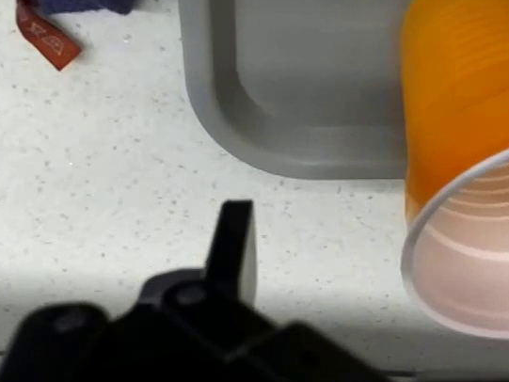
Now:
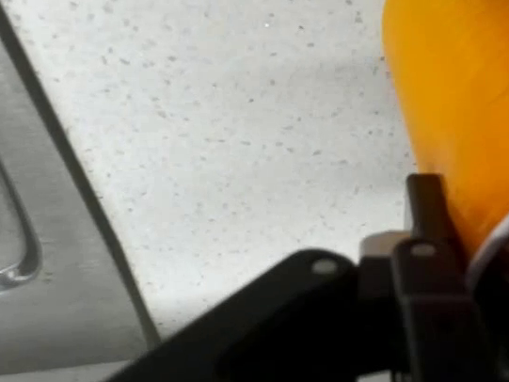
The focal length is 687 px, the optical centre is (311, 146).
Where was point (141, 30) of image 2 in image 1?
out of view
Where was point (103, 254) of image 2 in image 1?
out of view
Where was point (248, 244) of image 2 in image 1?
out of view
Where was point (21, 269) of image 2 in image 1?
out of view
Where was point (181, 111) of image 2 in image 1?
out of view
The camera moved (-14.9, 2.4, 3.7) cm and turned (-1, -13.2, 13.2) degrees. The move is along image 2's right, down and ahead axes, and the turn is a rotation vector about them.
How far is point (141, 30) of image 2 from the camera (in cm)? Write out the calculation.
Match in image 1: out of view, so can't triangulate
Depth by eye ≈ 26.3 cm
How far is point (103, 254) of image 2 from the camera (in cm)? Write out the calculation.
Match in image 1: out of view, so can't triangulate
Depth by eye ≈ 34.5 cm
